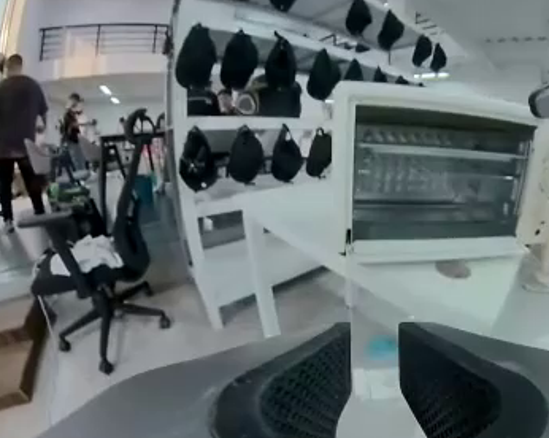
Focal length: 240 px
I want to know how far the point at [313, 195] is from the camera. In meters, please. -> 0.817m
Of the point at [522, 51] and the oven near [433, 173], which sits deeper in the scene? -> The point at [522, 51]
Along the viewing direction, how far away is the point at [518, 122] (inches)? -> 8.8in
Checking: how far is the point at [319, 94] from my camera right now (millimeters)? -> 1157mm
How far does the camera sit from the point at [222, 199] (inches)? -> 46.1in
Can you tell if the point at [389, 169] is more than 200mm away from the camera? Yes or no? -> Yes
